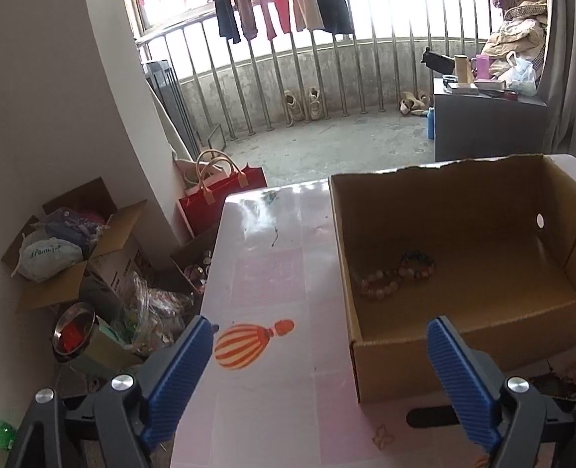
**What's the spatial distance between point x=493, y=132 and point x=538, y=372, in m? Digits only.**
1.204

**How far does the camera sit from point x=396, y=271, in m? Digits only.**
0.329

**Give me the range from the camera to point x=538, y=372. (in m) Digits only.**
0.189

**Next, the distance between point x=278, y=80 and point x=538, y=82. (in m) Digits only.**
1.599

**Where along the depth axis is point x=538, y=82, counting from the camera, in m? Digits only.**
0.961

